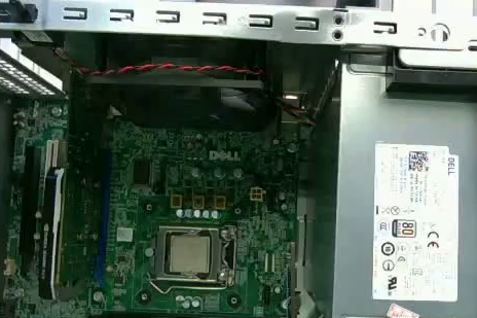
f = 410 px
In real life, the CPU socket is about 6.5 centimeters long.
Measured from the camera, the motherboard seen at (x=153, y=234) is 34.2 centimeters away.
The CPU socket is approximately 4.6 centimeters in width.
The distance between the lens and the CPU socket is 33.6 centimeters.
